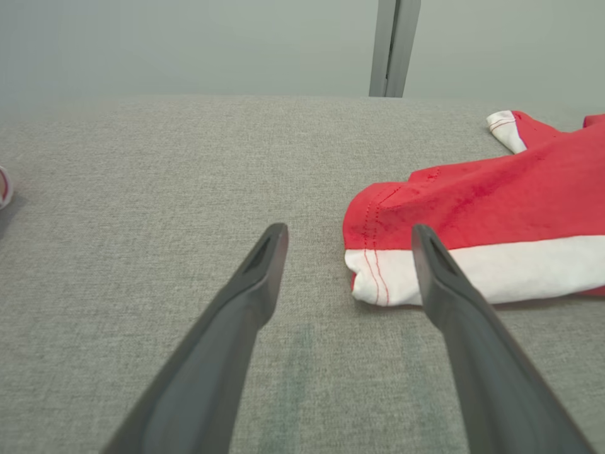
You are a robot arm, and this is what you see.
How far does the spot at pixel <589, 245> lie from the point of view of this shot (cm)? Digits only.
14.5
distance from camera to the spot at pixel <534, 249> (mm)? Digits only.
147
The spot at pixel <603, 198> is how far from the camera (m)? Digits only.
0.157
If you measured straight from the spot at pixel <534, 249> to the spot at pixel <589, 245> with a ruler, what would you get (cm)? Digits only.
3.2
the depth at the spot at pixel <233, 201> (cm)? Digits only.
20.1
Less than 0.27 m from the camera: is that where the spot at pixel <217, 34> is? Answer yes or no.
No.
